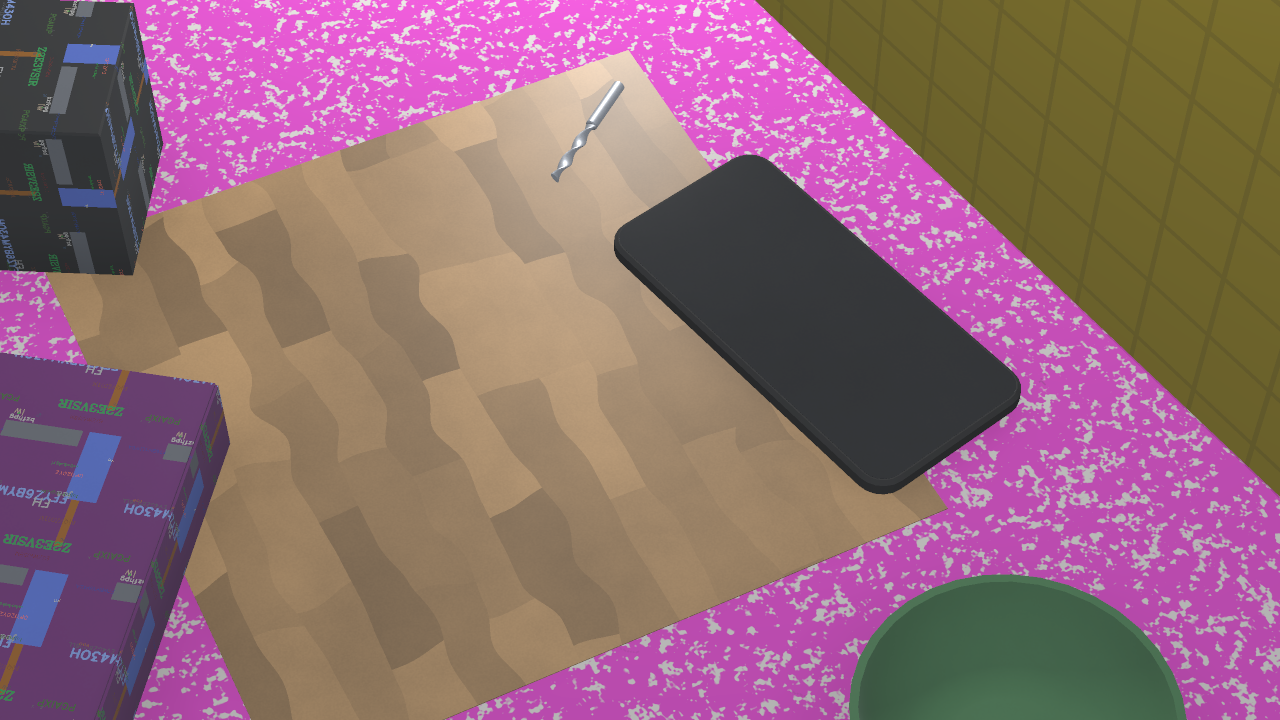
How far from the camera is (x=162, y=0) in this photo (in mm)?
1079

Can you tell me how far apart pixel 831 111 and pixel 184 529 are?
32.0cm

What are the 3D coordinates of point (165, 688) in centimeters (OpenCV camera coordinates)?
(-16.0, 11.1, 86.9)

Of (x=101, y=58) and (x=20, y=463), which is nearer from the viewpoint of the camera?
(x=20, y=463)

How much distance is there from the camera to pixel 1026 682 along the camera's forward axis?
866 mm

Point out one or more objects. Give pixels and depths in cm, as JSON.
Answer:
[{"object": "phone", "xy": [818, 323], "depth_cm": 95.8}]

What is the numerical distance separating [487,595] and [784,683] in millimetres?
108

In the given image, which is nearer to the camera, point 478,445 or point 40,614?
point 40,614

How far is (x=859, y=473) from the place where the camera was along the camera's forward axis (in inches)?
36.05

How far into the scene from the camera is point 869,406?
3.062 ft

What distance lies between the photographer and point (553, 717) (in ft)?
2.828

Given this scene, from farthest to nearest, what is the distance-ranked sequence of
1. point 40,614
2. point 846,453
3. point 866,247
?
point 866,247
point 846,453
point 40,614

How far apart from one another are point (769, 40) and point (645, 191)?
0.326 ft

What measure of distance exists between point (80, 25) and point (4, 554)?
0.698ft

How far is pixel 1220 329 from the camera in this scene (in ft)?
4.760

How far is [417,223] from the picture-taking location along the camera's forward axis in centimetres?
100.0

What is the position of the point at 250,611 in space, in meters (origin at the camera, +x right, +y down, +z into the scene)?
(-0.134, 0.087, 0.888)

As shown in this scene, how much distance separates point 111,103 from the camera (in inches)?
36.90
